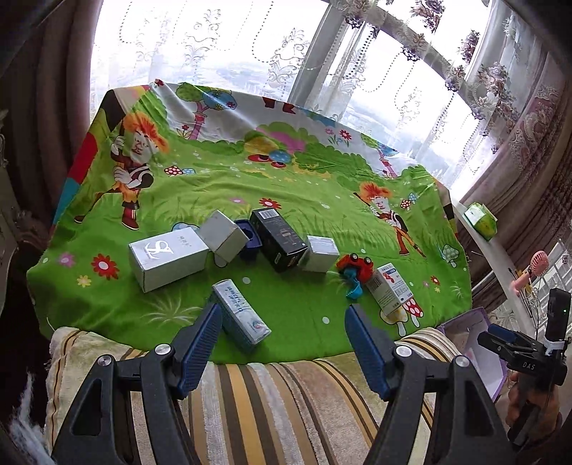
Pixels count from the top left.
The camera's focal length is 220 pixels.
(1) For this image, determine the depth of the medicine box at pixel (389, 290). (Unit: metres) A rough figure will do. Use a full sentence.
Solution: The camera sees the medicine box at pixel (389, 290) at a depth of 0.29 m.
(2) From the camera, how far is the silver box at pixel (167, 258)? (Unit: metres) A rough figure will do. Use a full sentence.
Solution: Along the camera's viewing axis, the silver box at pixel (167, 258) is 0.20 m out.
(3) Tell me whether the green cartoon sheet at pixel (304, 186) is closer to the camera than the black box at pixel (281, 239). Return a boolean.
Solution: False
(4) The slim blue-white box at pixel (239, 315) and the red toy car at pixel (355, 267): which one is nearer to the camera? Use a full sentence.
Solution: Looking at the slim blue-white box at pixel (239, 315) and the red toy car at pixel (355, 267), the camera sits closer to the slim blue-white box.
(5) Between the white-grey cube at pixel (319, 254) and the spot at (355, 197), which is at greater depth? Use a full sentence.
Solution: Of the white-grey cube at pixel (319, 254) and the spot at (355, 197), the more remote from the camera is the spot at (355, 197).
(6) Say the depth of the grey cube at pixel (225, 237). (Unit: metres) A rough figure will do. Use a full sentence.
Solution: Relative to the camera, the grey cube at pixel (225, 237) sits at a depth of 0.24 m.
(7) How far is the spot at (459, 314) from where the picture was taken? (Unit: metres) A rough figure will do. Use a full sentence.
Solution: From the viewpoint of this photo, the spot at (459, 314) is 0.37 m away.
